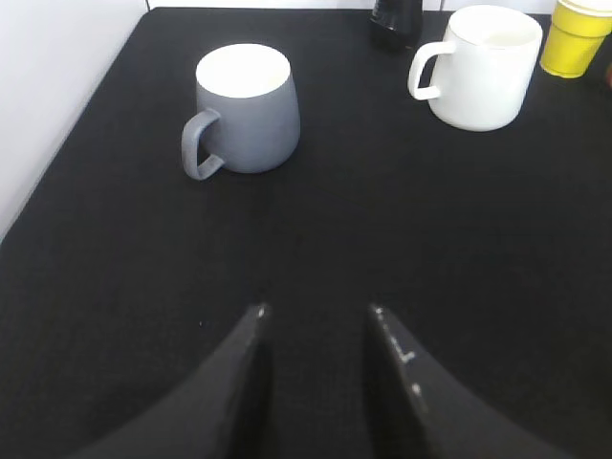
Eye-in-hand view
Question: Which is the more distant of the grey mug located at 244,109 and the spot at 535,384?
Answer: grey mug located at 244,109

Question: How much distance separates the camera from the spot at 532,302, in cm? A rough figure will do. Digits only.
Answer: 32

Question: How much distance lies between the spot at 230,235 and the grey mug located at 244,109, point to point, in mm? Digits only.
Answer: 99

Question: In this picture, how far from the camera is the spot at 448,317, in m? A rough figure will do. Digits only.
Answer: 0.31

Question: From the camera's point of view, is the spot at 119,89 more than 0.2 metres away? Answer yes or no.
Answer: yes

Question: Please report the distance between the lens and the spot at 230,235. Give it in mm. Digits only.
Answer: 363

